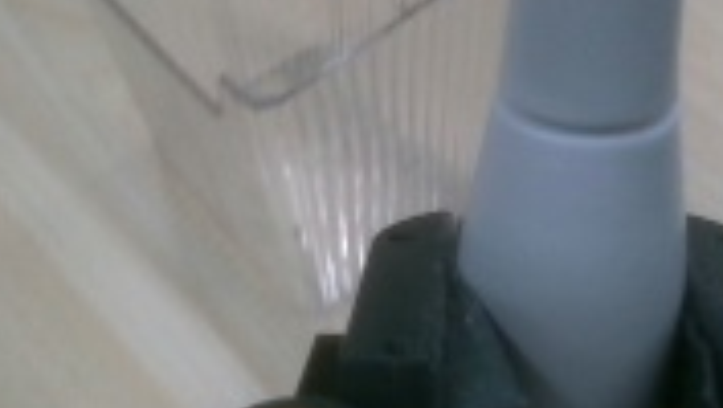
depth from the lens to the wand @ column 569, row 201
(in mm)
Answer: Depth: 81 mm.
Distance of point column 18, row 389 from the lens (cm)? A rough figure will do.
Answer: Its depth is about 28 cm.
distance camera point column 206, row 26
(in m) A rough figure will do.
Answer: Looks like 0.32 m.
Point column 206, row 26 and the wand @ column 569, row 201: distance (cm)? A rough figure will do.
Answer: 25 cm or so.
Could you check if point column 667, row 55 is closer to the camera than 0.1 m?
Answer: Yes
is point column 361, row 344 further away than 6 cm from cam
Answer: Yes
